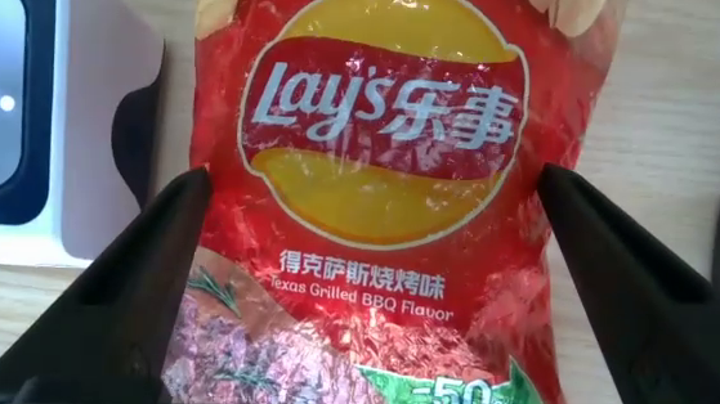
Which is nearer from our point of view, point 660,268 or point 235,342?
point 660,268

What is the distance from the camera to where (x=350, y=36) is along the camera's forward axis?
116 millimetres

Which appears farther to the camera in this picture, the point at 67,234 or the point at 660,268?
the point at 67,234

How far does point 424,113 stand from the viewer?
0.380ft

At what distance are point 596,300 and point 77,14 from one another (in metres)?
0.176

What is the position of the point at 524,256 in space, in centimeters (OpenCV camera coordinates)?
(4.6, 1.5, 12.1)

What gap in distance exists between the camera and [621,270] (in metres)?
0.088

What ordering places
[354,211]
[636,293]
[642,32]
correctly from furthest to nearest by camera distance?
[642,32]
[354,211]
[636,293]

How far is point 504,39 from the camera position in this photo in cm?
11.9

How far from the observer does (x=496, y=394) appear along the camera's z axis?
11.8 centimetres

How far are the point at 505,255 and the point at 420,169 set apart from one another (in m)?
0.034

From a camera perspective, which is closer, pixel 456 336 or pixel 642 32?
pixel 456 336

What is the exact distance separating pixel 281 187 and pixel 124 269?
0.150 feet

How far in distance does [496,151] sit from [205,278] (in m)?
0.090

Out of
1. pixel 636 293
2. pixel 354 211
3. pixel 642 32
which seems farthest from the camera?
pixel 642 32

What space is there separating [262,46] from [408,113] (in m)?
0.046

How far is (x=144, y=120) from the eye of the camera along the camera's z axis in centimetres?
18.2

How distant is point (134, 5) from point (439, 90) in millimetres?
176

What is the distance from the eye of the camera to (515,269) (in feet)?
0.395

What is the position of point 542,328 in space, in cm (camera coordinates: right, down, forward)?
(5.4, 3.8, 12.7)

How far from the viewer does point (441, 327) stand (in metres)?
0.117

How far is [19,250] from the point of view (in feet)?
0.465

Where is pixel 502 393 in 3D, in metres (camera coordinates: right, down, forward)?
(0.039, 0.053, 0.118)
